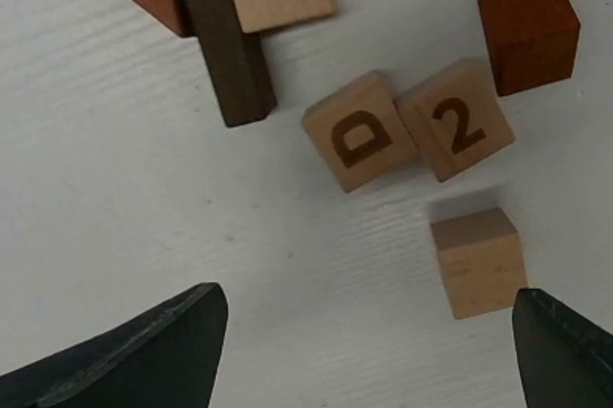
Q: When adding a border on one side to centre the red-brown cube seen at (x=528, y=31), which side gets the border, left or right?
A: right
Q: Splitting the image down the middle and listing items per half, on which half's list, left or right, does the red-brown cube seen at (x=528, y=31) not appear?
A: left
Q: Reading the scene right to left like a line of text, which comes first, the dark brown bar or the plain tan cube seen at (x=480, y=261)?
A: the plain tan cube
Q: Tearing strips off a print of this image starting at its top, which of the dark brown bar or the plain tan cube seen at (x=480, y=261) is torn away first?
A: the dark brown bar
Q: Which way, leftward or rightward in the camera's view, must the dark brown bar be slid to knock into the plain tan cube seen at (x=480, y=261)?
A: rightward
